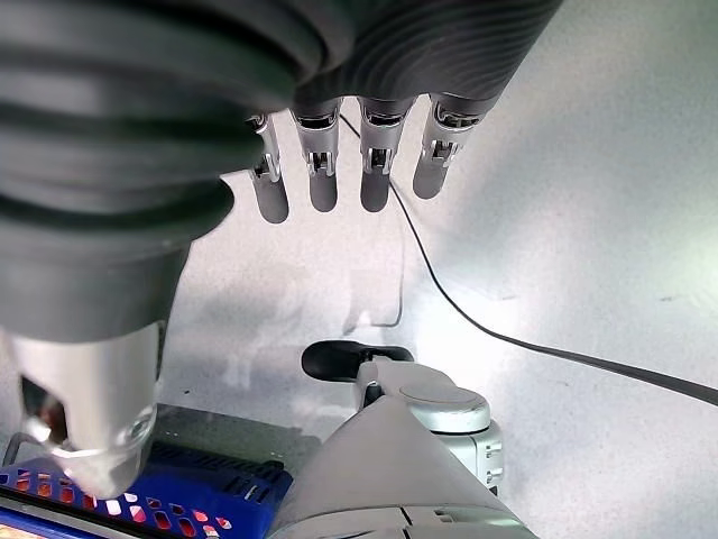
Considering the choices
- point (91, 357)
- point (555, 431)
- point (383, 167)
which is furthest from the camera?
point (555, 431)

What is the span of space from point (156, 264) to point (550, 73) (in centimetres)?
84.7

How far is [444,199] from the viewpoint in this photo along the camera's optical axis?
66.5cm

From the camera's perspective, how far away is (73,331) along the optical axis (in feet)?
0.20

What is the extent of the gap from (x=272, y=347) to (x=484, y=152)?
53.4cm

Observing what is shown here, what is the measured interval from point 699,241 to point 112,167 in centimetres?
89.1

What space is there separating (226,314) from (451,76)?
63.4 cm

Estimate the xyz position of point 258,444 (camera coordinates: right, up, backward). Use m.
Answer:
(-0.145, -0.279, -0.627)

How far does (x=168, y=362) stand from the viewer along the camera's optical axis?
65.3 centimetres

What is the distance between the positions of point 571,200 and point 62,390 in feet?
2.53

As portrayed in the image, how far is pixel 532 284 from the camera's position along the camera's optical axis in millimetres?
644

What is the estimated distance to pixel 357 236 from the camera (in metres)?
0.67

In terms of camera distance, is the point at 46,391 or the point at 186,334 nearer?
the point at 46,391

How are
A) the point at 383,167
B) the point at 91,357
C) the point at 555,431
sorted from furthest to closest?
1. the point at 555,431
2. the point at 383,167
3. the point at 91,357

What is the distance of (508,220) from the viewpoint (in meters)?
0.66

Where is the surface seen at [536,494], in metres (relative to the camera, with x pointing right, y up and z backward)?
(0.334, -0.358, -0.611)

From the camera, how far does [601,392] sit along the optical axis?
0.62 m

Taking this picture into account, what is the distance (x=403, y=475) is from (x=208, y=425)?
0.55 meters

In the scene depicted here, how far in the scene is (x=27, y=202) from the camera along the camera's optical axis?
49mm

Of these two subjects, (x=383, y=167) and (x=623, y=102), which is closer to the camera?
(x=383, y=167)

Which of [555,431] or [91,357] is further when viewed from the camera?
[555,431]

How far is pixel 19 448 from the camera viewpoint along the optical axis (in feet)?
2.09

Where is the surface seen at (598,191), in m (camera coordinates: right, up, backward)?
(0.466, 0.169, -0.651)
